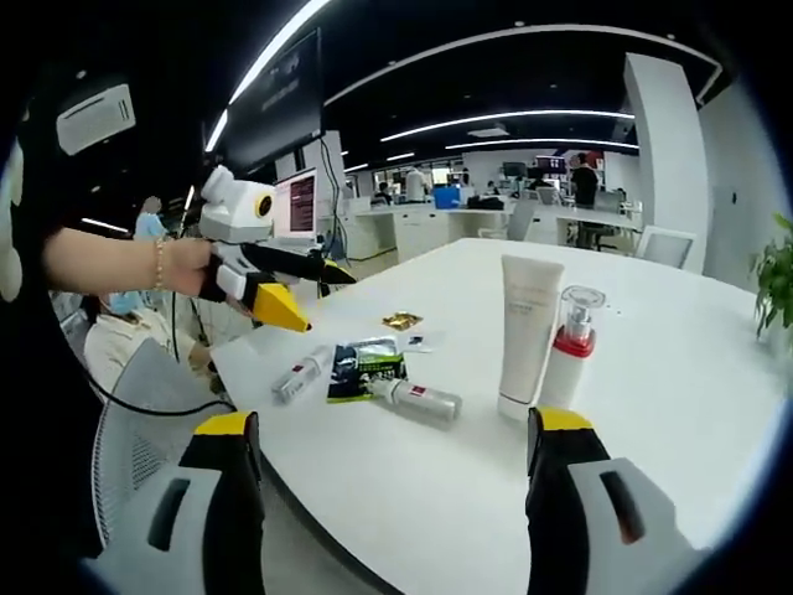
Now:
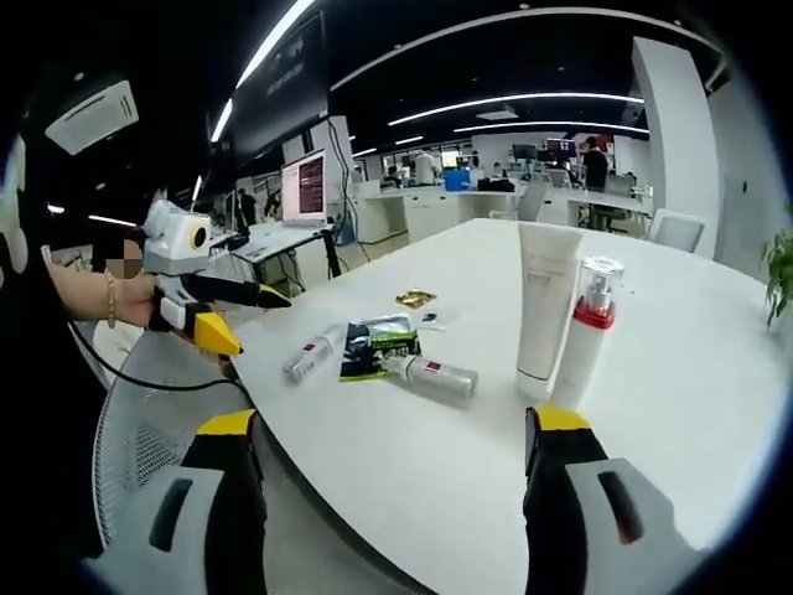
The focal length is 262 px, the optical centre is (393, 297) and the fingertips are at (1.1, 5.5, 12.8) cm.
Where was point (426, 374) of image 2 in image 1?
[411, 398]
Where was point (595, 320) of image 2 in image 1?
[574, 349]
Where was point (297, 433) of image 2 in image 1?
[288, 450]
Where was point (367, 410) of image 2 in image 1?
[353, 430]
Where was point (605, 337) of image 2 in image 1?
[584, 365]
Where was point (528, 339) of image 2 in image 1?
[510, 366]
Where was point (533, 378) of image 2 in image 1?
[515, 402]
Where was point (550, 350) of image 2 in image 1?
[532, 376]
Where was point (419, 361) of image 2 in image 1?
[404, 385]
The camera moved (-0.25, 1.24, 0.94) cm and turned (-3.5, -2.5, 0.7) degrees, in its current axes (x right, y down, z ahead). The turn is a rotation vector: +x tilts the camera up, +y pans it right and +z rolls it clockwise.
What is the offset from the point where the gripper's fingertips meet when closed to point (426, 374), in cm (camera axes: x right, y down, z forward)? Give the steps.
Same point in image 1: (411, 398)
Lens distortion: small
With the camera's turn undone = (411, 398) rotated by (3.5, 2.5, -0.7) degrees = (423, 380)
Shift in y = 380 - 374 = 6 px, too small to triangulate
Depth by eye ≈ 29.4 cm
Right of the camera ≈ 3.9 cm
Down from the camera ≈ 9.0 cm
From the fingertips = (right, down, depth) - fingertips = (3.9, 9.0, 29.4) - (1.1, 5.5, 12.8) = (2.8, 3.5, 16.6) cm
Between the fingers? no
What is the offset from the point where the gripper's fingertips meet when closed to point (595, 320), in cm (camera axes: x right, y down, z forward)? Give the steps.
Same point in image 1: (574, 349)
Lens distortion: too large to triangulate
Depth by eye ≈ 16.4 cm
Right of the camera ≈ 16.3 cm
Down from the camera ≈ 1.8 cm
From the fingertips = (right, down, depth) - fingertips = (16.3, 1.8, 16.4) - (1.1, 5.5, 12.8) = (15.2, -3.7, 3.6) cm
Between the fingers? no
